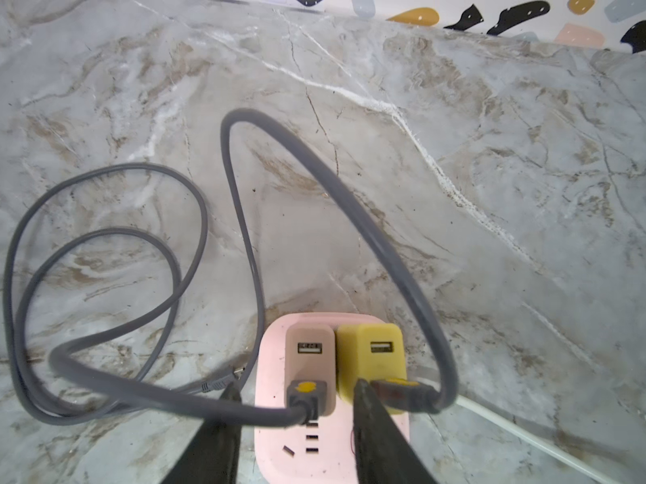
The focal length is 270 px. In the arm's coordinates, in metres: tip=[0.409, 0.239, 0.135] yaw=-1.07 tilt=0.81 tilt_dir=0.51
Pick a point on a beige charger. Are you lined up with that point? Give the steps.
Beige charger: pixel (310, 350)
Spot straight below the gripper: (300, 387)
Offset right in the image ≈ 0.005 m
Offset up in the image ≈ 0.013 m
Image right, in the arm's axes = (cos(yaw), sin(yaw)) = (cos(-1.07), sin(-1.07)) = (0.480, -0.877)
Image up, in the arm's axes = (-sin(yaw), cos(yaw)) = (0.877, 0.480)
Move = offset right × image right + offset up × image up = 0.005 × (0.480, -0.877) + 0.013 × (0.877, 0.480) = (0.014, 0.002) m
Target = tip + move = (0.409, 0.239) + (0.014, 0.002) = (0.423, 0.241) m
Distance to move = √(0.014² + 0.002²) = 0.014 m
Lined up (within 0.02 m)? 0.014 < 0.02, so yes
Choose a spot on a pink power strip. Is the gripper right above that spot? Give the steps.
Pink power strip: pixel (294, 457)
Spot straight below the gripper: (300, 387)
Offset right in the image ≈ -0.003 m
Offset up in the image ≈ -0.044 m
Image right, in the arm's axes = (cos(yaw), sin(yaw)) = (cos(-1.07), sin(-1.07)) = (0.480, -0.877)
Image up, in the arm's axes = (-sin(yaw), cos(yaw)) = (0.877, 0.480)
Move = offset right × image right + offset up × image up = -0.003 × (0.480, -0.877) + (-0.044) × (0.877, 0.480) = (-0.040, -0.018) m
Target = tip + move = (0.409, 0.239) + (-0.040, -0.018) = (0.369, 0.221) m
Distance to move = √((-0.040)² + (-0.018)²) = 0.044 m
Lined up (within 0.02 m)? 0.044 ≥ 0.02, so no
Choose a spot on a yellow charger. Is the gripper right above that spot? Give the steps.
Yellow charger: pixel (371, 356)
Spot straight below the gripper: (300, 387)
Offset right in the image ≈ 0.036 m
Offset up in the image ≈ 0.011 m
Image right, in the arm's axes = (cos(yaw), sin(yaw)) = (cos(-1.07), sin(-1.07)) = (0.480, -0.877)
Image up, in the arm's axes = (-sin(yaw), cos(yaw)) = (0.877, 0.480)
Move = offset right × image right + offset up × image up = 0.036 × (0.480, -0.877) + 0.011 × (0.877, 0.480) = (0.027, -0.026) m
Target = tip + move = (0.409, 0.239) + (0.027, -0.026) = (0.436, 0.213) m
Distance to move = √(0.027² + (-0.026)²) = 0.037 m
Lined up (within 0.02 m)? 0.037 ≥ 0.02, so no
